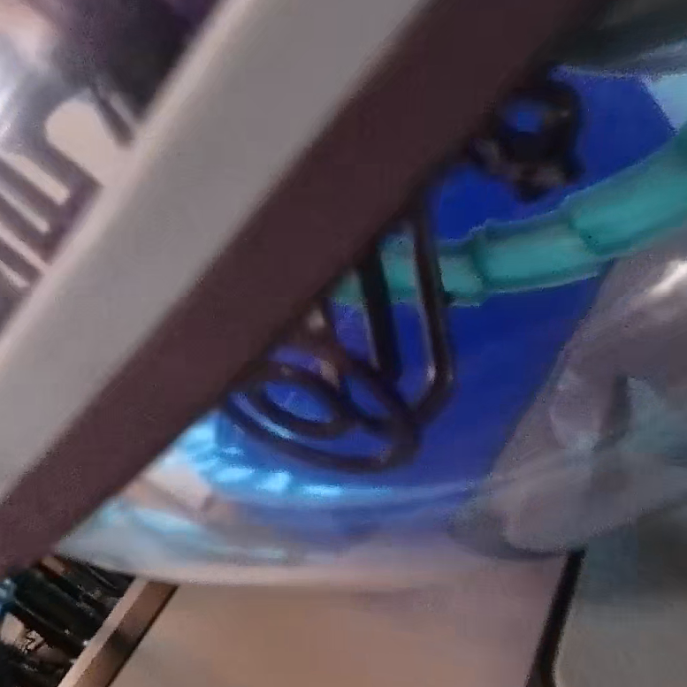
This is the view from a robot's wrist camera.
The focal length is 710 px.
- I want to know how far point <552, 641> is from the camera.
- 7 cm
- Between point <479, 245> and point <299, 32>, how far is it?
- 5 cm
- How far are point <146, 522> and point <386, 99> from each other?
- 5 cm
- How far are point <535, 396> and point <168, 652> from each other?
- 53 cm
- Find out if point <386, 99> is farther than 6 cm from the camera
Reply YES or NO.
- NO
